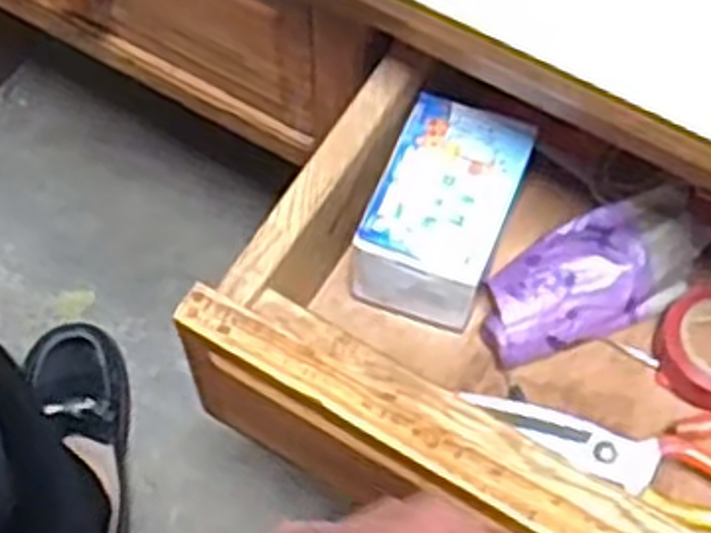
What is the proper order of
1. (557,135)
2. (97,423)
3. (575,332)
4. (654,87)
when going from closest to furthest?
1. (654,87)
2. (575,332)
3. (557,135)
4. (97,423)

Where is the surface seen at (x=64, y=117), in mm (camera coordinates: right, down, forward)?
(-274, -140, 1083)

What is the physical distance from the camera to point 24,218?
3.355 ft

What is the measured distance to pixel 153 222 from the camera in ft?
3.412

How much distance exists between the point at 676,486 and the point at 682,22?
237mm

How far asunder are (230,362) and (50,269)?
1.734 feet

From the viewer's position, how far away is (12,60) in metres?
1.080

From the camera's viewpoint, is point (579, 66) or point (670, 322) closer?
point (579, 66)

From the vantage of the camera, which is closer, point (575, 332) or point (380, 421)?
point (380, 421)

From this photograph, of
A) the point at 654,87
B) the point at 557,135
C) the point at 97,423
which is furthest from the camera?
the point at 97,423

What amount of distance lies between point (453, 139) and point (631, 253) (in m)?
0.110

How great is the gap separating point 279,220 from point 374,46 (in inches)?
4.51

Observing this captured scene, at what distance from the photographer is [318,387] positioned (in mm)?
511

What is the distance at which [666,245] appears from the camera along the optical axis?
611 mm

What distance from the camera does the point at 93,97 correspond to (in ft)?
3.610

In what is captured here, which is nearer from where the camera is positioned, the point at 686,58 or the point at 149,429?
the point at 686,58

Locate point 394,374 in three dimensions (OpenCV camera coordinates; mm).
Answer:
(17, 48, 523)

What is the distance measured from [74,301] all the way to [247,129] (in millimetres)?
316

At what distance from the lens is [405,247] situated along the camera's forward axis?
579 millimetres

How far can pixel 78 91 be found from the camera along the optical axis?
3.611 ft

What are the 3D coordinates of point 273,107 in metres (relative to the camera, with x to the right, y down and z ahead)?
(-0.050, -0.098, 0.713)

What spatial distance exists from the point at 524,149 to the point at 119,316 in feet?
1.637

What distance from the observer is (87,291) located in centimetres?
98.5
